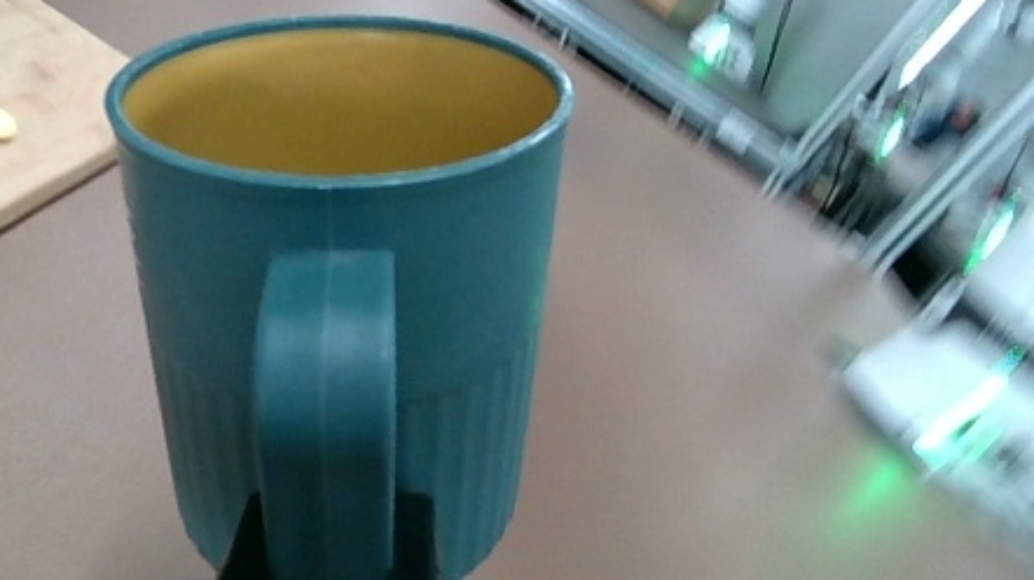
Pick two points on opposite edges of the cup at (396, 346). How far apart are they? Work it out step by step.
Actual size ≈ 6.9 cm
Endpoints: (158, 388), (538, 321)
Size in pixels = √((538 - 158)² + (388 - 321)²) = 386 px
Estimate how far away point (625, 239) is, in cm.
89.0
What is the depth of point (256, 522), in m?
0.150
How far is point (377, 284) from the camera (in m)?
0.123
